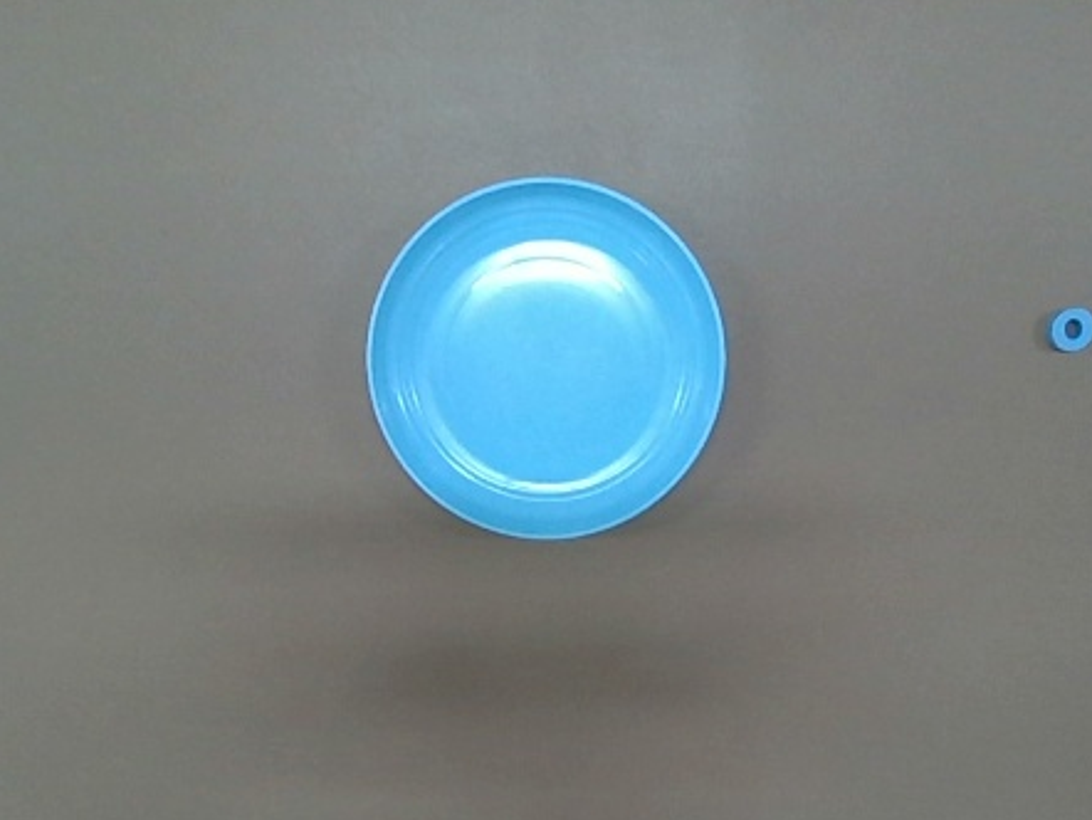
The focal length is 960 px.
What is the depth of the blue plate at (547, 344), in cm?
52.8
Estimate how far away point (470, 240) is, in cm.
52.9
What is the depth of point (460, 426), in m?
0.555
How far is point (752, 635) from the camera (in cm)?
59.2
